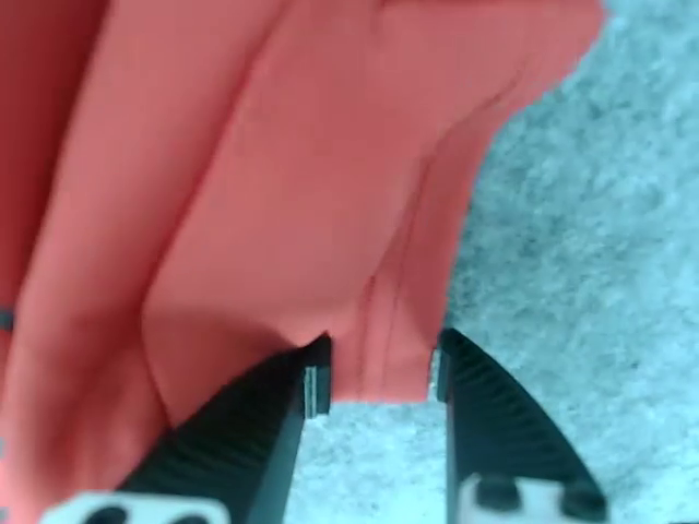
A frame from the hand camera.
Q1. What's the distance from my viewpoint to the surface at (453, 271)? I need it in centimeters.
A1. approximately 11.2 cm

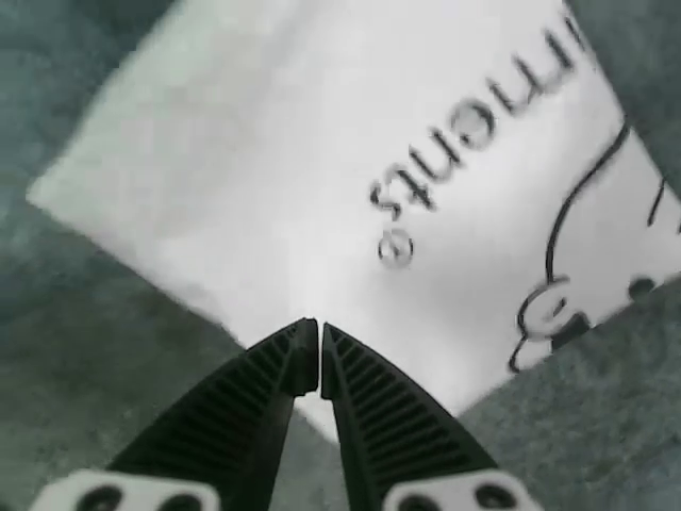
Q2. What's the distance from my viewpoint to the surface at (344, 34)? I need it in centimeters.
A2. approximately 15.3 cm

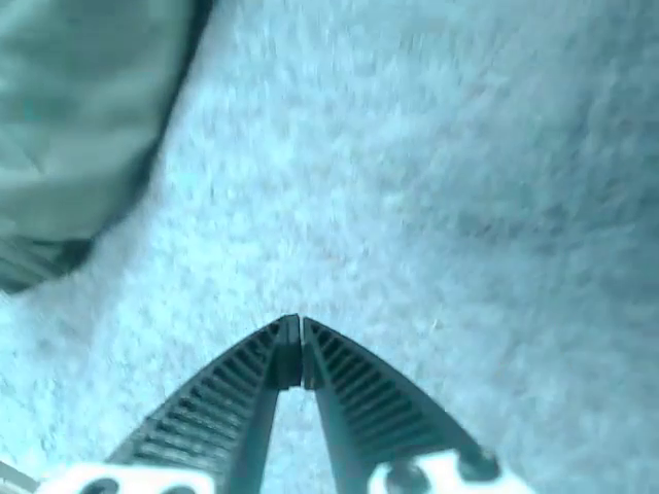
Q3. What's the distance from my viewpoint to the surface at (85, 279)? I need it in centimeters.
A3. approximately 22.6 cm

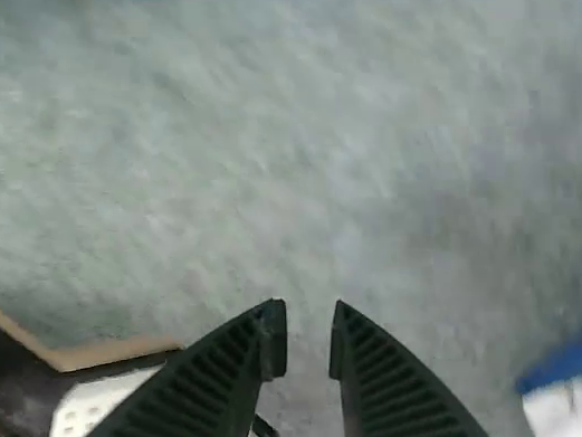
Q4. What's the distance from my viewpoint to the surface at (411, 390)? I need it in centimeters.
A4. approximately 9.7 cm

